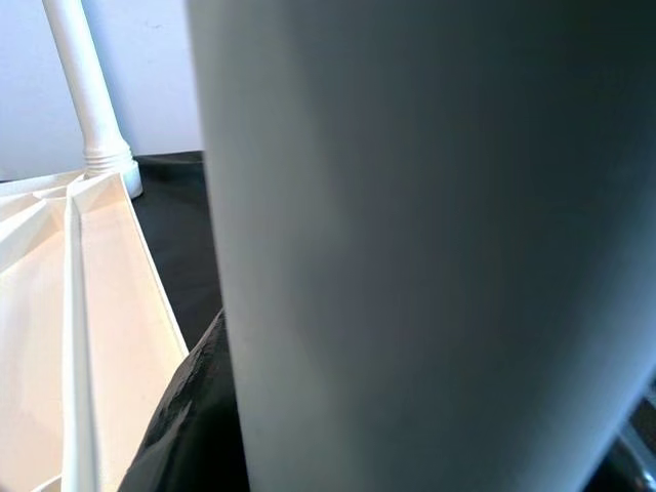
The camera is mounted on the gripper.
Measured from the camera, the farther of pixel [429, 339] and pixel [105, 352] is pixel [105, 352].
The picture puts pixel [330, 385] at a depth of 0.056 meters.
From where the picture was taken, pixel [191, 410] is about 0.062 meters away.
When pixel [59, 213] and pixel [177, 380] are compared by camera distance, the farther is pixel [59, 213].
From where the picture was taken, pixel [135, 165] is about 0.419 meters away.
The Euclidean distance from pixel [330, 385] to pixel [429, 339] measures 0.016 meters.
